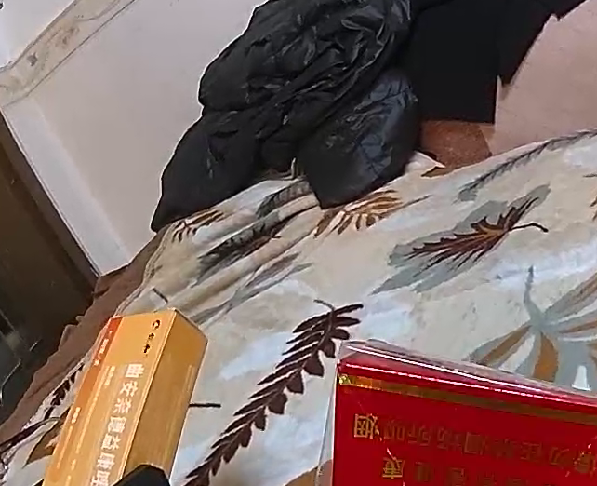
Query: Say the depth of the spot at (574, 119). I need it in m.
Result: 0.635 meters
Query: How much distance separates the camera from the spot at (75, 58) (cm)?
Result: 119.3 centimeters
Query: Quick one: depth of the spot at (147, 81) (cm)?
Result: 116.6 centimeters
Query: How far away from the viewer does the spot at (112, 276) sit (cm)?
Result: 93.0 centimeters
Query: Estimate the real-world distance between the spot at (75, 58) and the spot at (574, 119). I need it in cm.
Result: 104.9 centimeters
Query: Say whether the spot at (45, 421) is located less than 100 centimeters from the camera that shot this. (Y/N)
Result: Y
